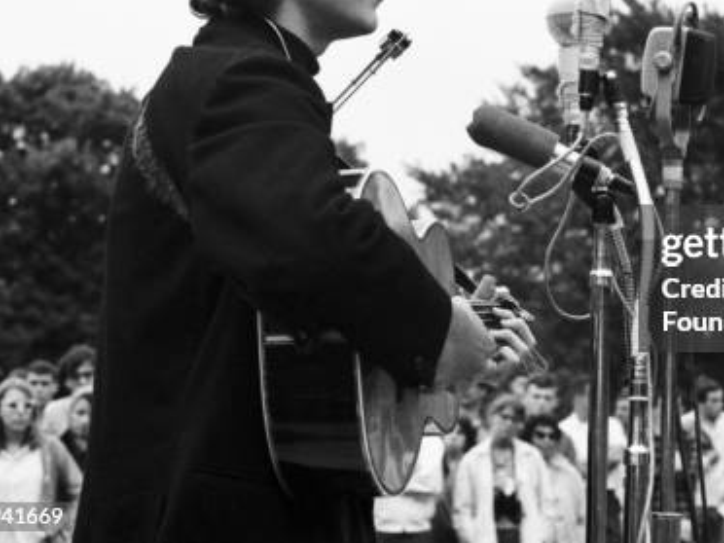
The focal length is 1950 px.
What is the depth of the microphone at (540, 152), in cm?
451.6
